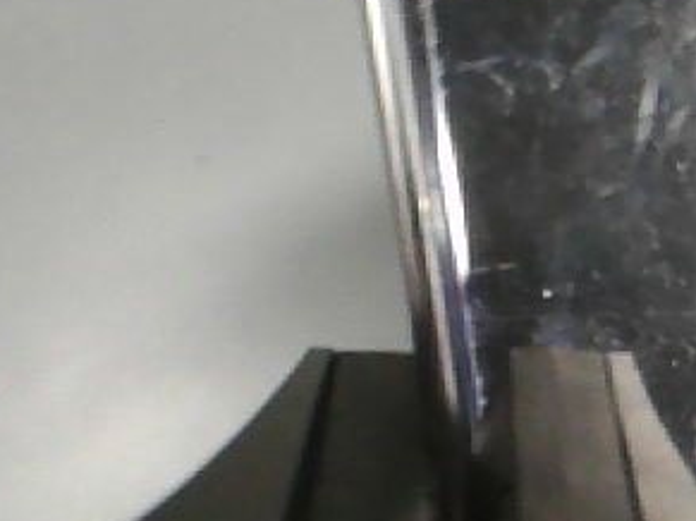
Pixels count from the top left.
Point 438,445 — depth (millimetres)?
roughly 104 millimetres
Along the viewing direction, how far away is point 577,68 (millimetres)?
roughly 138 millimetres
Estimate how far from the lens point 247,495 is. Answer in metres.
roughly 0.089 metres
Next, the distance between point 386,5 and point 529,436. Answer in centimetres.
roughly 4.9 centimetres
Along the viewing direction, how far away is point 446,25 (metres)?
roughly 0.130 metres
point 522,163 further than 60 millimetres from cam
yes
